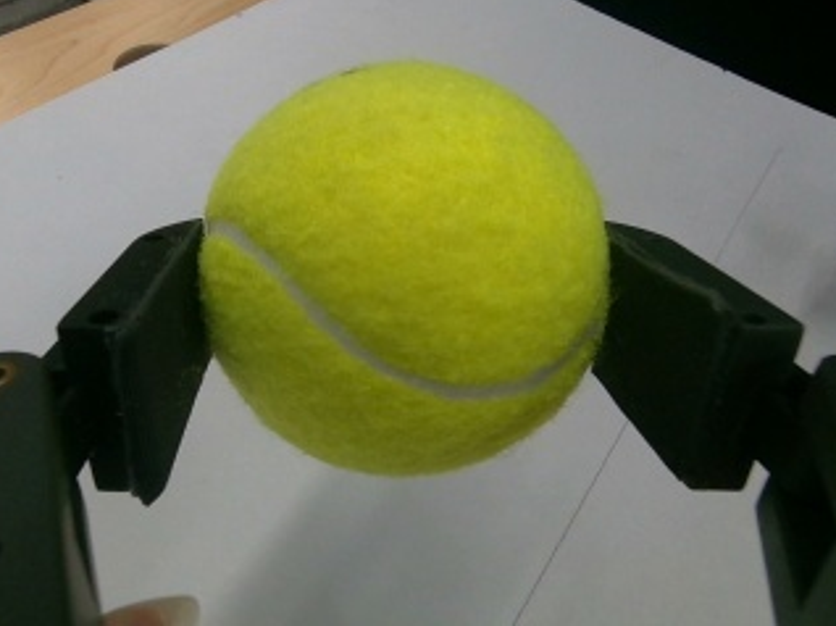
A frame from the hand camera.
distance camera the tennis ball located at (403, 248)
Approximately 7.8 centimeters.

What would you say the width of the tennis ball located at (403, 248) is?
Approximately 6.6 centimeters.

